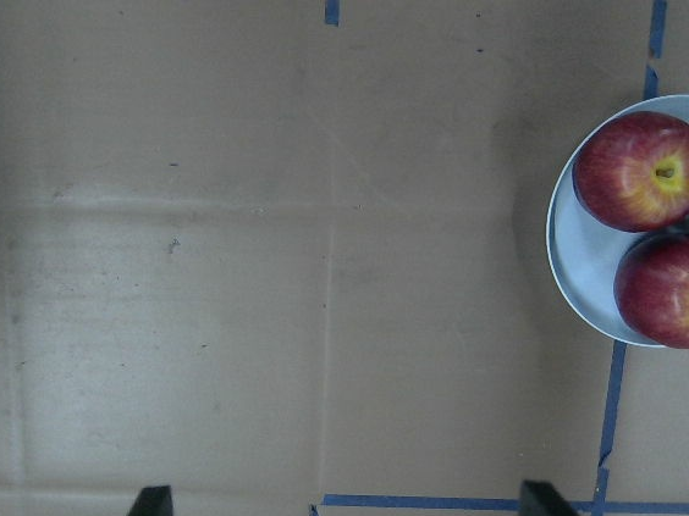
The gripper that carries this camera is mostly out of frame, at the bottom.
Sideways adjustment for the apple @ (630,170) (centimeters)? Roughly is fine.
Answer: Right 19 centimeters.
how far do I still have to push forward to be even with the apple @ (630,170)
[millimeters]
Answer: 209 millimeters.
